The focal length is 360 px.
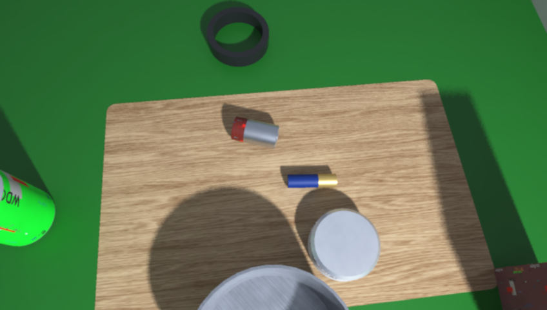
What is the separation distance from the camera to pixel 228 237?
0.465 metres

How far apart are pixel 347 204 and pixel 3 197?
0.393 metres

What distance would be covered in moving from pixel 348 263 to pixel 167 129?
11.94 inches

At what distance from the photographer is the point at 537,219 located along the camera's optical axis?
0.490 metres

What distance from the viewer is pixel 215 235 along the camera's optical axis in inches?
18.34

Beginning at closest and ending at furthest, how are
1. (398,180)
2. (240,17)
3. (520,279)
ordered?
1. (520,279)
2. (398,180)
3. (240,17)

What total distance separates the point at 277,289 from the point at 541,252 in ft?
1.142

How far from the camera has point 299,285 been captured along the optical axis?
0.444 meters

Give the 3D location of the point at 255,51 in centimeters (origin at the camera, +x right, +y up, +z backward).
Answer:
(-2.7, 15.5, -54.3)

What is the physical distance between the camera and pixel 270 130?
48.6cm

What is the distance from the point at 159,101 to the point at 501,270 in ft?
1.665

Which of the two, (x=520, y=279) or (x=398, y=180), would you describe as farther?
(x=398, y=180)

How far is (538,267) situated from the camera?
388 millimetres

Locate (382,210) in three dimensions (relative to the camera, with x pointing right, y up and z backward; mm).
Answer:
(146, -75, -486)

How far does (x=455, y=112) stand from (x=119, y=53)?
0.520 metres

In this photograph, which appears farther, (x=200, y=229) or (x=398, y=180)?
(x=398, y=180)

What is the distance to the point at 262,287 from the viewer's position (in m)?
0.441

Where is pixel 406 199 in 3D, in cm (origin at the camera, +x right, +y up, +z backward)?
(18.0, -6.1, -49.2)

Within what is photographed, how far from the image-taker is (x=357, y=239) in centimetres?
43.6

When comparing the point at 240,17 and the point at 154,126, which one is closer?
the point at 154,126

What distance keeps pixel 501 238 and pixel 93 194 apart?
54.2cm

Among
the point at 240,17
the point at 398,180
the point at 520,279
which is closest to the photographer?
the point at 520,279

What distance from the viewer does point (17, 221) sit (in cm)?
40.0
